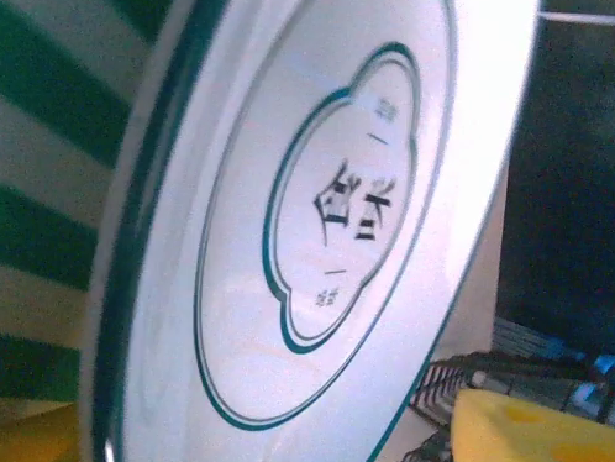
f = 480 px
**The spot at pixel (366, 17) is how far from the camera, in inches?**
Close to 3.9 inches.

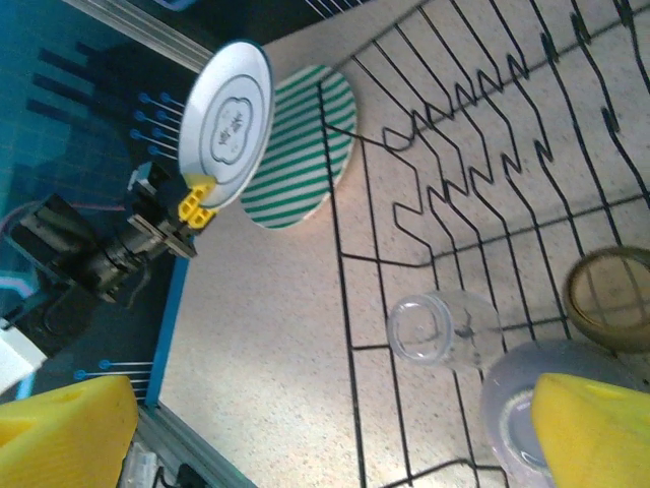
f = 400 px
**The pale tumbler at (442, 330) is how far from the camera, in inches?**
Close to 11.7 inches.

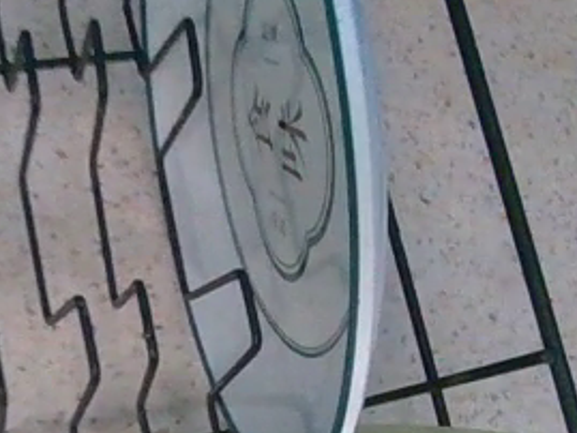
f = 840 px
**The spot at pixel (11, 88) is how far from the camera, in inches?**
Close to 12.8 inches.

